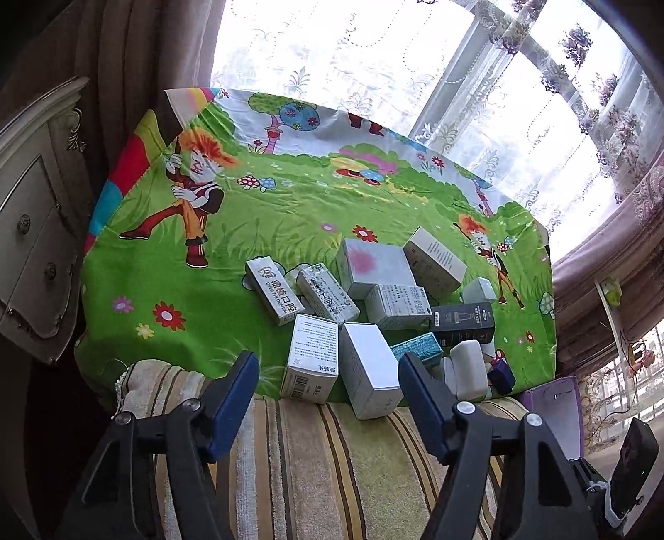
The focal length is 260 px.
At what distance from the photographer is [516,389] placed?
317 millimetres

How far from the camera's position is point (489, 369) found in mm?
318

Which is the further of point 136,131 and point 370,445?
point 136,131

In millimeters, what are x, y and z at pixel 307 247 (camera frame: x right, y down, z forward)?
(-26, -51, 331)

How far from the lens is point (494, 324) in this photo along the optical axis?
0.253 metres

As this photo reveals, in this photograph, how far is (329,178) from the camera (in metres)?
0.445

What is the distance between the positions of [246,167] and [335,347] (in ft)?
1.141

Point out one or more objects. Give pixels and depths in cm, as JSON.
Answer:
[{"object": "plain white box", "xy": [369, 370], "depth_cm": 19.4}]

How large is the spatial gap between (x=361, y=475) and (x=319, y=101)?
702 mm

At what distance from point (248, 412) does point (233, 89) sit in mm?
656

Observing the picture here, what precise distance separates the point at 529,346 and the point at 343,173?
512mm

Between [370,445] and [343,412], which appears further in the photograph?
[343,412]

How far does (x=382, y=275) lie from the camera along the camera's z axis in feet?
0.976

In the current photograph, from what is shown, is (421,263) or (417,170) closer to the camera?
(421,263)

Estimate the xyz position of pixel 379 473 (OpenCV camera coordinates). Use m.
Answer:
(0.037, 0.133, 0.144)

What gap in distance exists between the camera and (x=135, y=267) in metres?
0.211

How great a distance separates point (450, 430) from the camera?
0.064 m

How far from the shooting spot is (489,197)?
0.624 m
